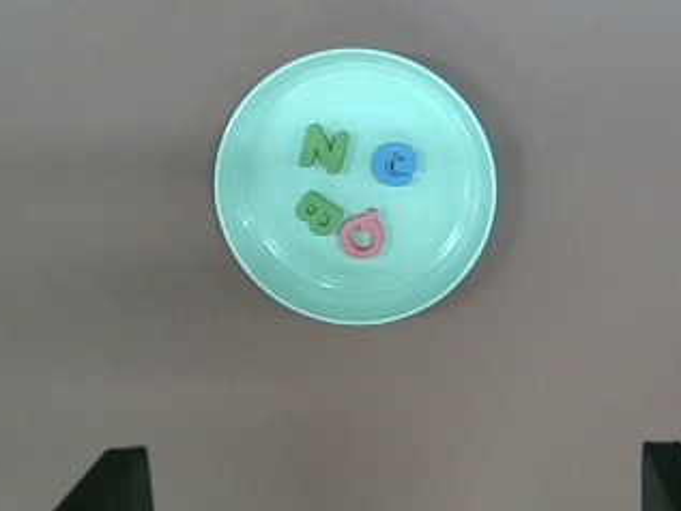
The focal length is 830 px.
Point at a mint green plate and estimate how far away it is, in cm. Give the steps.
Position in the image: (344, 271)
Edge pixels: (215, 187), (495, 187)
Size in the image = 495 - 215 = 280 px
Actual size ≈ 19.6 cm
Distance = focal length · actual size / size in the image = 830 · 19.6 / 280 = 58.1 cm
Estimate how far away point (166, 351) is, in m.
0.632
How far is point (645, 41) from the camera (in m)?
0.586
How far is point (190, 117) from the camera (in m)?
0.604
